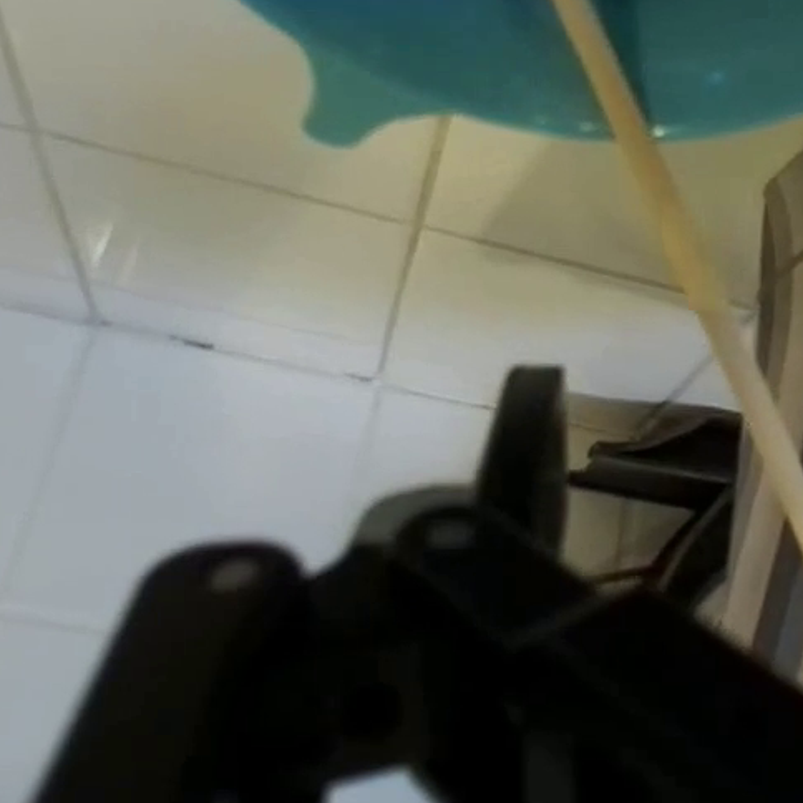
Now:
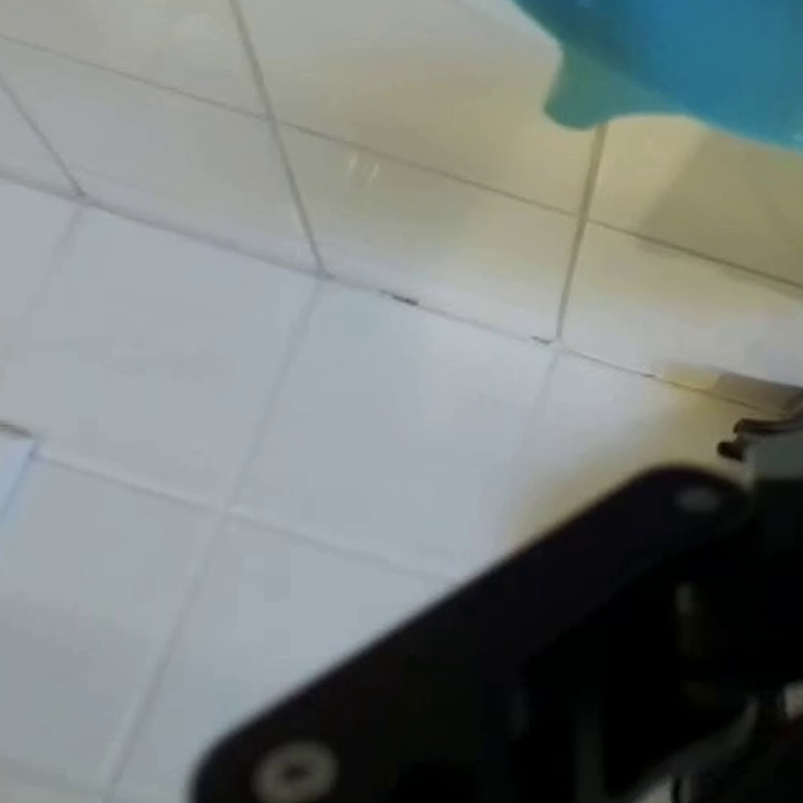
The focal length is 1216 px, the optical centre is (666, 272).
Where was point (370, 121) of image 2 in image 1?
[160, 124]
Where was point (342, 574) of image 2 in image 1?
hidden
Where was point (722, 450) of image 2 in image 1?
[567, 482]
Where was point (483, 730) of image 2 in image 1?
on the gripper
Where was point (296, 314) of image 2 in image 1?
[65, 370]
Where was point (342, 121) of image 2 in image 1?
[124, 126]
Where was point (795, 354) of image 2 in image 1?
[651, 365]
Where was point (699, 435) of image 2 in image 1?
hidden
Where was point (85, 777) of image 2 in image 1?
out of view
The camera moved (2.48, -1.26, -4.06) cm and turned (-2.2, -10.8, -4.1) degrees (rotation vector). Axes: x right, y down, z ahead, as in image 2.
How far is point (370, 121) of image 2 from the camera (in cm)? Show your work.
In image 1: (160, 124)
Lens distortion: small
With the camera's turn undone = (160, 124) rotated by (2.2, 10.8, 4.1) degrees = (423, 60)
Parallax in y = 60 - 121 = -61 px
Pixels from centre = 60 - 272 = -212 px
Depth = (focal length * move down - pixels from centre * move ahead) / parallax = (1216 * (-1.26) - (-212) * (-4.06)) / (-61) = (-1532.16 - 860.72) / (-61) = -2392.88 / (-61) = 39.2 cm
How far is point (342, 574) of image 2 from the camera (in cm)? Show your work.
In image 1: hidden, so can't triangulate
Depth: about 50.4 cm
